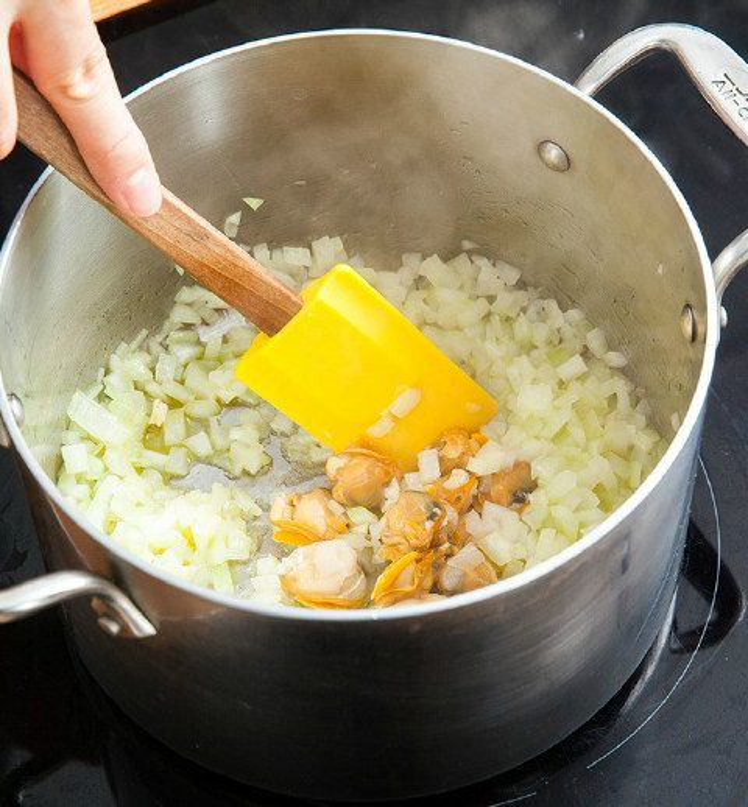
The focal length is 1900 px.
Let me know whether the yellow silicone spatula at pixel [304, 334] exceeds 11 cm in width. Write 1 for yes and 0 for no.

0

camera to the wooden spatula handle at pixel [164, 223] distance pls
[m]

Approximately 0.550 m.

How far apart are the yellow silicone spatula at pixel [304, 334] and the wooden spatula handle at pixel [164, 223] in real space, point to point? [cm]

Approximately 6.6 cm.

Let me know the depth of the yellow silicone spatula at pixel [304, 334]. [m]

0.593 m from the camera.

